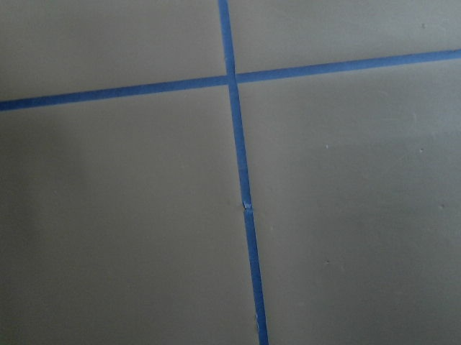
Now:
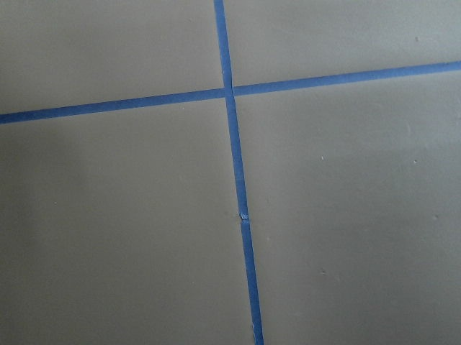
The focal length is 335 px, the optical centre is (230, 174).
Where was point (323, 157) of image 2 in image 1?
[327, 146]
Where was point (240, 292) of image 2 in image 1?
[244, 282]
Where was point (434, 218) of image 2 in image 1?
[440, 207]
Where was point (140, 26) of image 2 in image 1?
[141, 12]
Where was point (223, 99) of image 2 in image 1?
[226, 87]
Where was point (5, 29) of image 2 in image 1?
[3, 14]
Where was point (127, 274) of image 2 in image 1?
[128, 264]
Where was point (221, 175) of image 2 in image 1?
[224, 163]
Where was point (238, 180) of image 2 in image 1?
[241, 169]
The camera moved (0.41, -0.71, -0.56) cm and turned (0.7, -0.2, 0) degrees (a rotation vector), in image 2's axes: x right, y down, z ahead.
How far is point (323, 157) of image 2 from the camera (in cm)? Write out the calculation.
Same point in image 1: (327, 146)
Lens distortion: small
Corrected for the turn = (327, 146) rotated by (-0.7, 0.2, 0) degrees = (328, 150)
Parallax in y = 150 - 157 = -7 px, too small to triangulate
Depth ~ 35.8 cm
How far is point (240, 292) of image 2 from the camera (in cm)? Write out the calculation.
Same point in image 1: (244, 282)
Lens distortion: small
Corrected for the turn = (244, 282) rotated by (-0.7, 0.2, 0) degrees = (245, 287)
Parallax in x = 245 - 240 = 5 px, too small to triangulate
Depth ~ 36.1 cm
